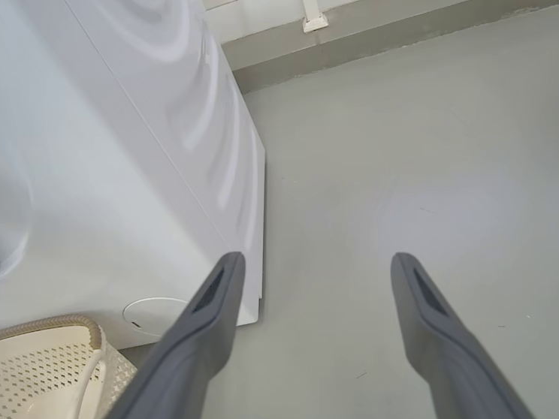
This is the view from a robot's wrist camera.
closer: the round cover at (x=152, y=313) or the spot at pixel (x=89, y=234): spot at pixel (x=89, y=234)
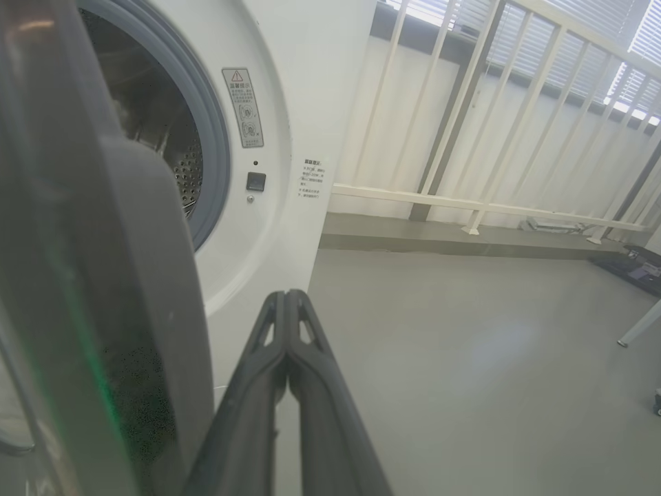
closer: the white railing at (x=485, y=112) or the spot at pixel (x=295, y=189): spot at pixel (x=295, y=189)
